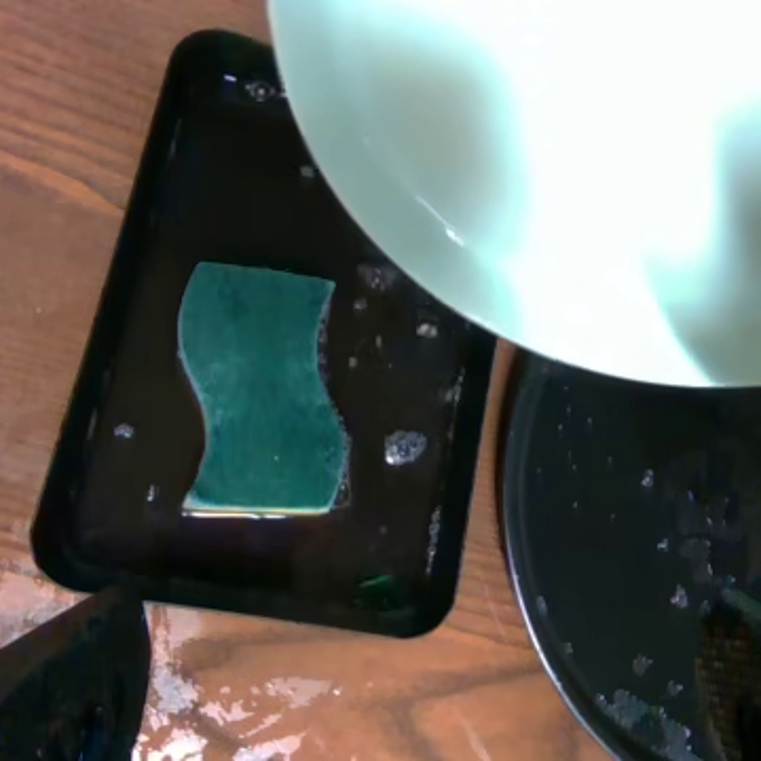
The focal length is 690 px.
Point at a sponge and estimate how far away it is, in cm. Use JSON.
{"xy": [256, 385], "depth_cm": 32.5}
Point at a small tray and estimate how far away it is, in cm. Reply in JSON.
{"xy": [381, 552], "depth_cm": 35.1}
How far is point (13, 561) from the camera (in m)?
0.31
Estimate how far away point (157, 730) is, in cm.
31.3
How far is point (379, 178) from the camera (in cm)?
18.6
